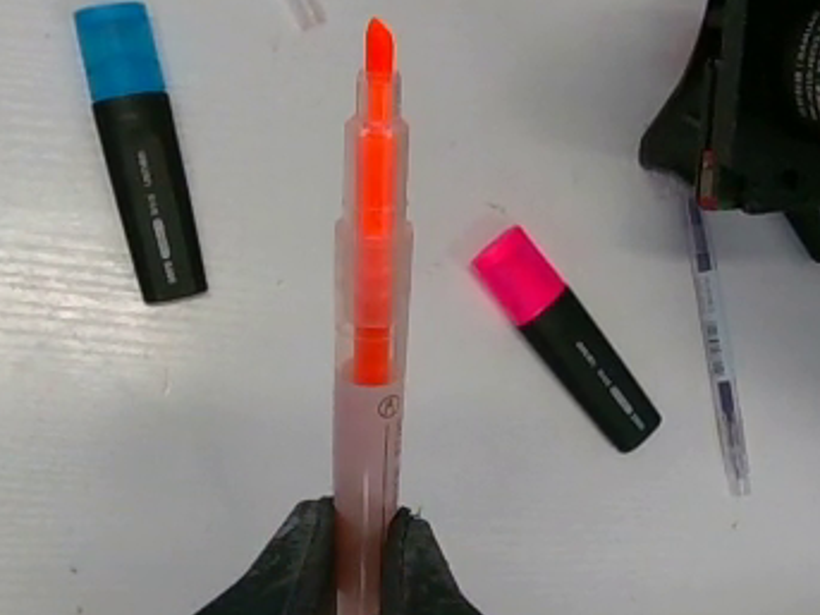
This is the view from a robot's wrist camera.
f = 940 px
Depth-wise, of the orange-pink pen seen at (366, 297) and the pink-capped highlighter seen at (563, 336), the nearer is the orange-pink pen.
The blue-capped highlighter seen at (142, 149) is roughly 26 mm across.
The nearer to the camera, of the grey pen seen at (718, 341) and the blue-capped highlighter seen at (142, 149), is the blue-capped highlighter.
Side to side, the width of the pink-capped highlighter seen at (563, 336) is about 26 mm.
Along its longest axis, the pink-capped highlighter seen at (563, 336) measures 105 mm.
A ruler laid along the blue-capped highlighter seen at (142, 149) would read about 106 mm.
